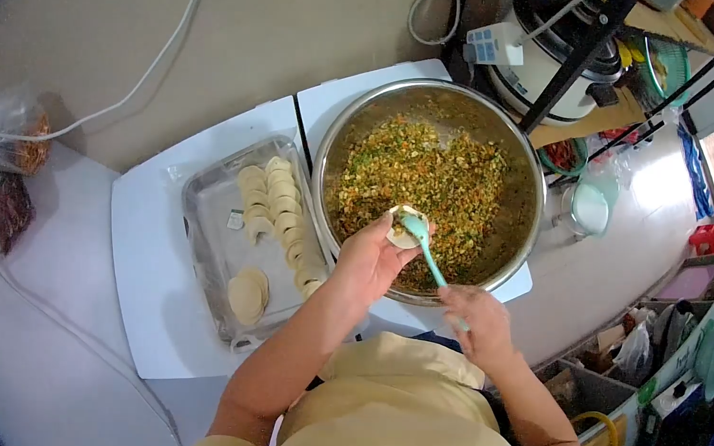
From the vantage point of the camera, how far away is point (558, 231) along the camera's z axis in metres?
1.270

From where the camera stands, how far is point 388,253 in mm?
362

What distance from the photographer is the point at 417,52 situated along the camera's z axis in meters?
0.582

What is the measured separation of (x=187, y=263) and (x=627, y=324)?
1883 millimetres

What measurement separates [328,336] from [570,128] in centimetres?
66.1

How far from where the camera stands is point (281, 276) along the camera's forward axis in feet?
1.664

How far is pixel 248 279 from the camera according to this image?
20.20 inches

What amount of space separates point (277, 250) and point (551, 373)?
1214 millimetres

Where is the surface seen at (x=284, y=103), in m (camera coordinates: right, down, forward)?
(-0.163, -0.260, 0.589)

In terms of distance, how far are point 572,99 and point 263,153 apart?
1.926 ft

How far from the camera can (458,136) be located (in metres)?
0.502

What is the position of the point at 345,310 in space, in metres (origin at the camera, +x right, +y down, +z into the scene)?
(-0.014, 0.096, 0.311)

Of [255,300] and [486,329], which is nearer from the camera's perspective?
[486,329]

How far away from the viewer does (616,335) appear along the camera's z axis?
0.923 meters

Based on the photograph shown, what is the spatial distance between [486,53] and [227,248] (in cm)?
61.2

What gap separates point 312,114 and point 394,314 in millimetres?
418

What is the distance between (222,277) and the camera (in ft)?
1.688

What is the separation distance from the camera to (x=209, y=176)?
52.7 cm

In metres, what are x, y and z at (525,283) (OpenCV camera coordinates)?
(0.308, 0.115, 0.466)
